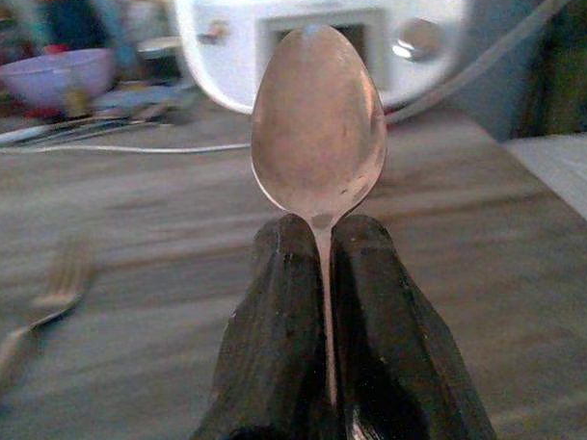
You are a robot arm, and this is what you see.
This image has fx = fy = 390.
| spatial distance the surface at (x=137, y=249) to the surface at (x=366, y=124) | 17.1 cm |
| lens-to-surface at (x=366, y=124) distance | 12.1 cm |
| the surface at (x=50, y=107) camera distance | 47.7 cm |
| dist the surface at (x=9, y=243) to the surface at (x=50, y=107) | 28.6 cm |
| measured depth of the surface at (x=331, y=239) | 9.5 cm |
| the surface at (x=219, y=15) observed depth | 37.2 cm |
